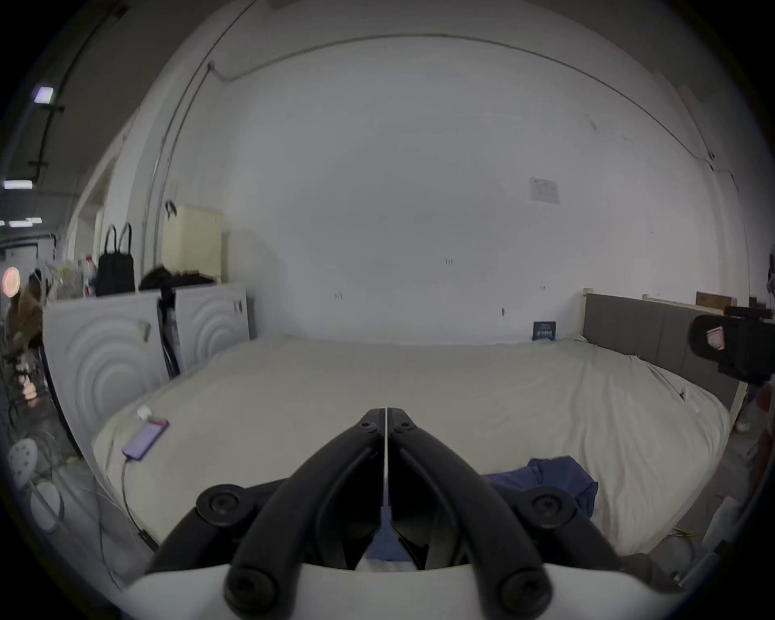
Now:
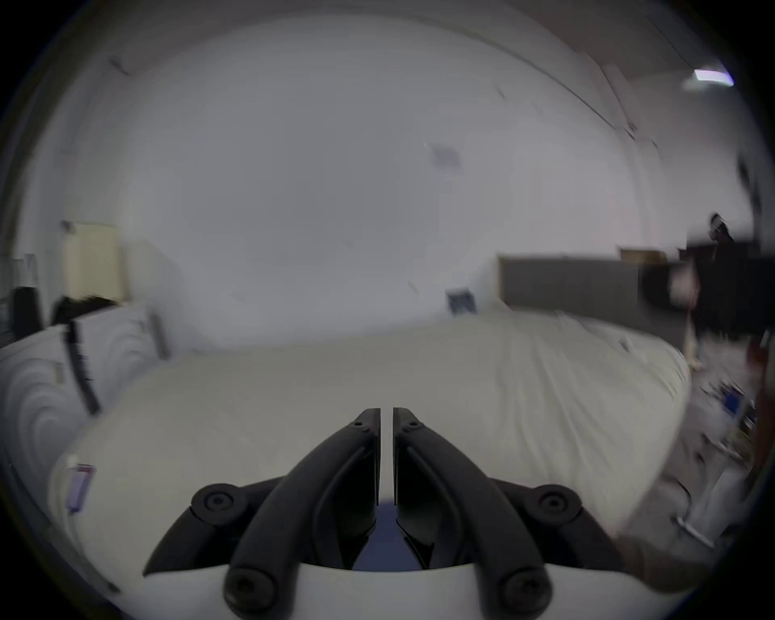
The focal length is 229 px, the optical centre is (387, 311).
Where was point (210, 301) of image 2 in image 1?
[308, 293]
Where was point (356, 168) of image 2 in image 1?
[459, 189]
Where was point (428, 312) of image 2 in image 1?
[515, 338]
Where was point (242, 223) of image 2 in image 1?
[348, 227]
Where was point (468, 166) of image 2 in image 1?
[562, 196]
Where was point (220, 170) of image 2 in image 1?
[328, 175]
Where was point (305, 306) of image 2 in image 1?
[400, 313]
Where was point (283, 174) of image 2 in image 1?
[390, 187]
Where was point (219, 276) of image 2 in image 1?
[321, 273]
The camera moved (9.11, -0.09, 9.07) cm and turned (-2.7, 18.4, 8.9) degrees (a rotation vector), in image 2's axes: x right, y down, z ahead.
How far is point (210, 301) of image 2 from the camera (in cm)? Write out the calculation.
Match in image 1: (308, 293)
Lens distortion: too large to triangulate
Depth by eye ≈ 105.2 cm
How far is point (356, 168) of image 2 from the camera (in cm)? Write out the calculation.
Match in image 1: (459, 189)
Lens distortion: too large to triangulate
Depth by eye ≈ 113.3 cm
